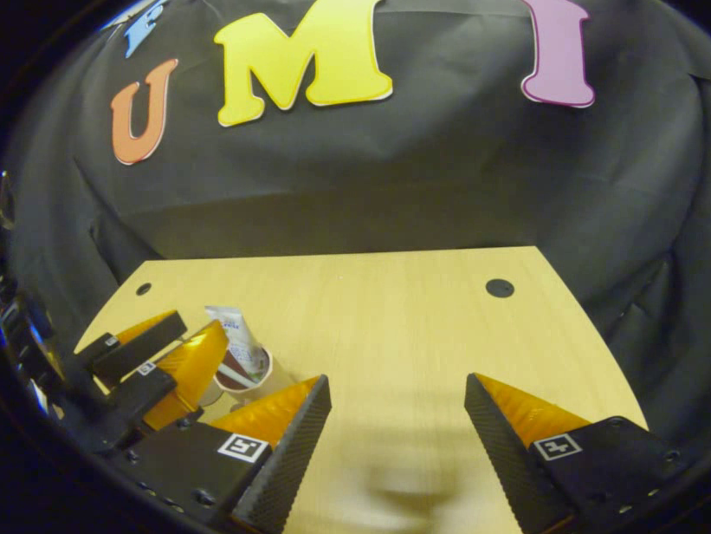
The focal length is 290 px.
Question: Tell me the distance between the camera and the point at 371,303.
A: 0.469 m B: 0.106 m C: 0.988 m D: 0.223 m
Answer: A

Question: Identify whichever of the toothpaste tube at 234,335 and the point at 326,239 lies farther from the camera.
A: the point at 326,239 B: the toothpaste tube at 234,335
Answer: A

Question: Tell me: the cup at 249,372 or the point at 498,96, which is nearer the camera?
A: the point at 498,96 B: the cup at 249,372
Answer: B

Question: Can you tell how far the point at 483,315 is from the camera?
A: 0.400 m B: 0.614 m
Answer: A

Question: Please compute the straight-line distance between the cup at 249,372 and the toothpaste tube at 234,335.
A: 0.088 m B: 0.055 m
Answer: B

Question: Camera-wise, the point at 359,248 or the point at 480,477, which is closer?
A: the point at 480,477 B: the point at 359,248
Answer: A

